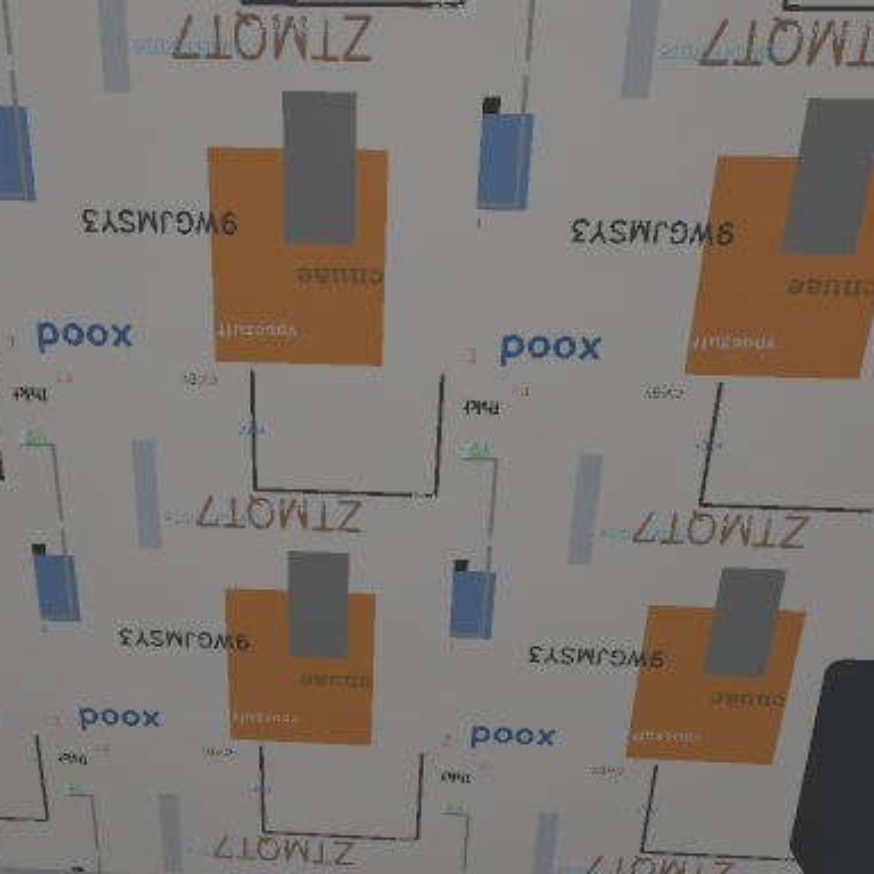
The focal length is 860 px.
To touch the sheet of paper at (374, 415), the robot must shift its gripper 0 inches to the right, 0 inches up and 3 inches forward.
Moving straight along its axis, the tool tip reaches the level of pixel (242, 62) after 3 inches.
